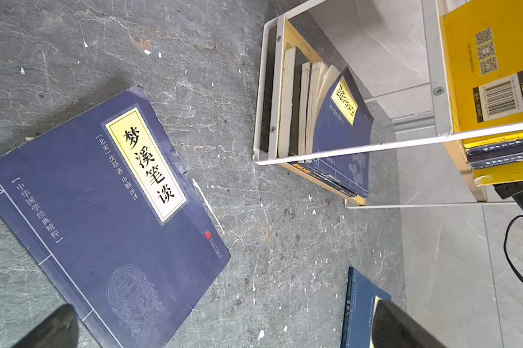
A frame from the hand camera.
For a product photo, which of the yellow label near (128, 130) or the navy book near (93, 195) would fit in the smaller light tent? Return JSON.
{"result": "the yellow label"}
A snug case is made for the navy book near (93, 195) and another for the yellow label near (128, 130). Which case should the gripper reach for to store the navy book near (93, 195), the bigger box or the smaller box? Return JSON.
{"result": "the bigger box"}
Picture a shutter sliding up over the image from the bottom. Which gets covered first: the navy book near (93, 195) or the yellow label near (128, 130)? Return JSON.
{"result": "the navy book"}
